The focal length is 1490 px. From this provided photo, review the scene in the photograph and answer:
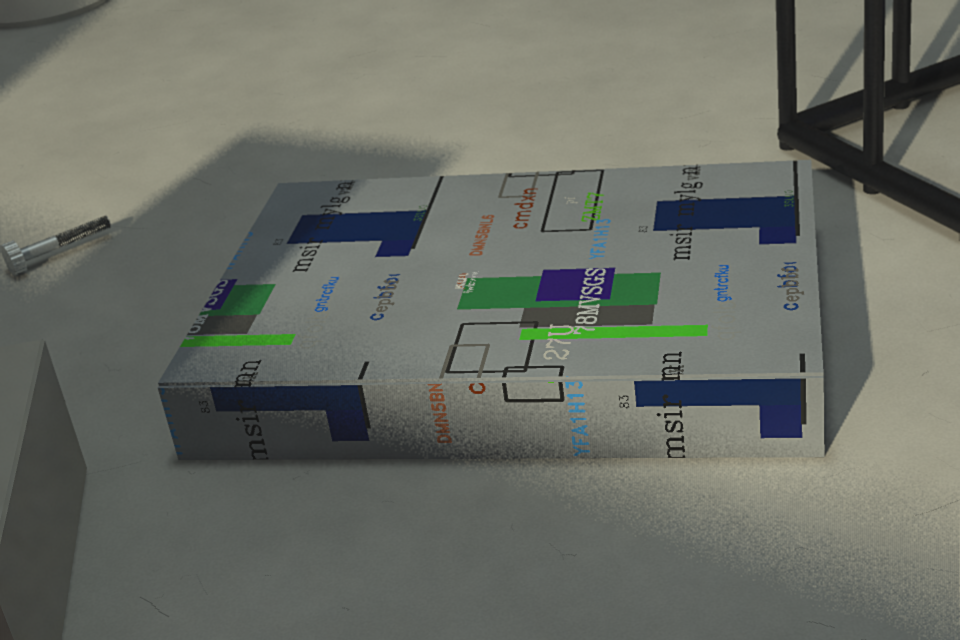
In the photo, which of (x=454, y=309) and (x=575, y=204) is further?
(x=575, y=204)

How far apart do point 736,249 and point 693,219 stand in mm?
23

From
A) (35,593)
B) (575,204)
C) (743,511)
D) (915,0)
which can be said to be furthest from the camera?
(915,0)

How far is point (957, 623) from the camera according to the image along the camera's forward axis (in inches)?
12.70

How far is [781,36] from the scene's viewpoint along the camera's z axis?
1.664 ft

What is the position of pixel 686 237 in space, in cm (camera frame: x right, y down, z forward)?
(6.0, -2.4, 43.2)

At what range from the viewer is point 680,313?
397 millimetres

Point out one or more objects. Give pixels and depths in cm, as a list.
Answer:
- book [514, 320]: 40.5 cm

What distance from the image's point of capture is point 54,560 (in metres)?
0.361

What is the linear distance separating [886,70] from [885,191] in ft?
0.371

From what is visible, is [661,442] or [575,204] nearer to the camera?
[661,442]

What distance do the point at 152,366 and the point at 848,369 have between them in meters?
0.208

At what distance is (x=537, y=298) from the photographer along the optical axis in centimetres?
41.3

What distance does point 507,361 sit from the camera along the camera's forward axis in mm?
388

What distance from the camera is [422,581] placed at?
1.170 feet

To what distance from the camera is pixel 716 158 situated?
0.531 meters

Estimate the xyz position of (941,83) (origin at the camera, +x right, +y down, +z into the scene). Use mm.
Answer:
(169, -87, 547)

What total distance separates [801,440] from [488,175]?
0.154 meters
